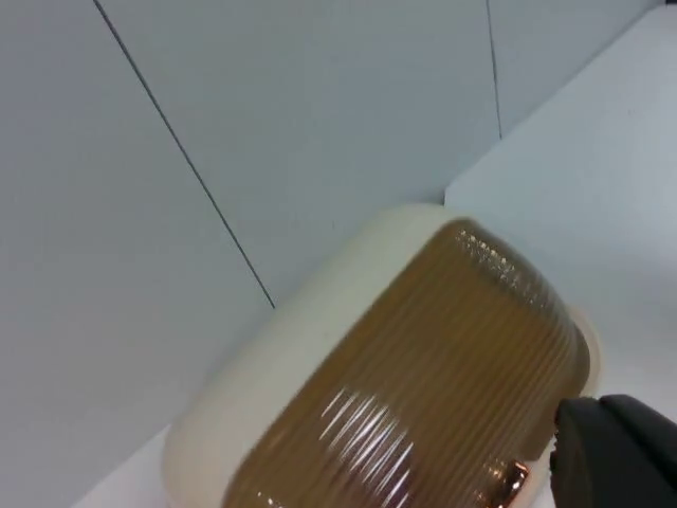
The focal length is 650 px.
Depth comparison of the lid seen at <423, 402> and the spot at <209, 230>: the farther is the spot at <209, 230>.
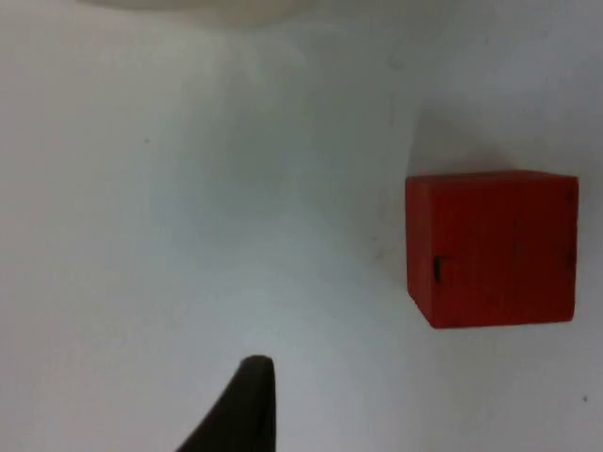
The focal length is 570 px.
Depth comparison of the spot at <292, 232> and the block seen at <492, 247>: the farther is the spot at <292, 232>.
